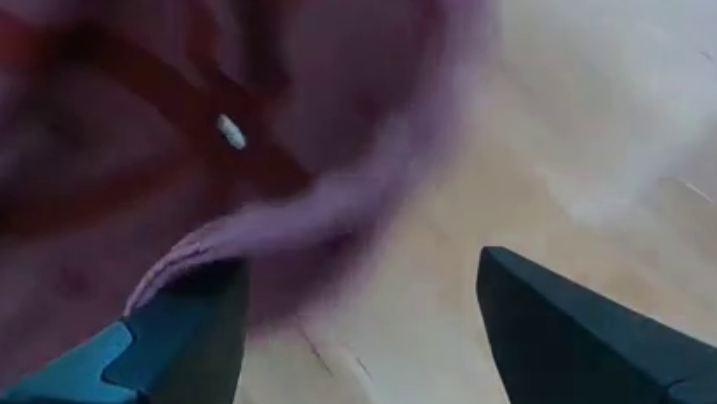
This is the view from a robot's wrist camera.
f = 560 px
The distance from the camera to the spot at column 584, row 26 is 16.3 centimeters.
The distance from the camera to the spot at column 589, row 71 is 16.3 centimeters.
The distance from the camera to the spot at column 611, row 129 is 16.0 centimeters.
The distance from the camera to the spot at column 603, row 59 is 16.1 centimeters.
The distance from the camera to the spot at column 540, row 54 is 16.9 centimeters.
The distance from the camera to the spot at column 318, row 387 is 20.5 centimeters.
